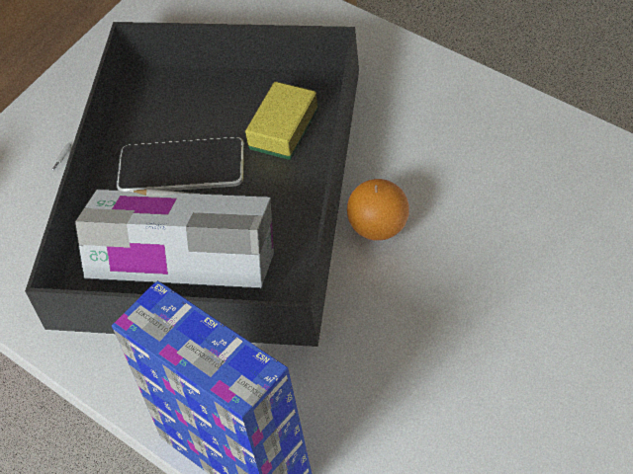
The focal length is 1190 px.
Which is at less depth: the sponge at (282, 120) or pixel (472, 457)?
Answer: Pixel (472, 457)
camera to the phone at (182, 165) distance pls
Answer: About 1.40 meters
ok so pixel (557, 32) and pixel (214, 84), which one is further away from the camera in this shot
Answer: Pixel (557, 32)
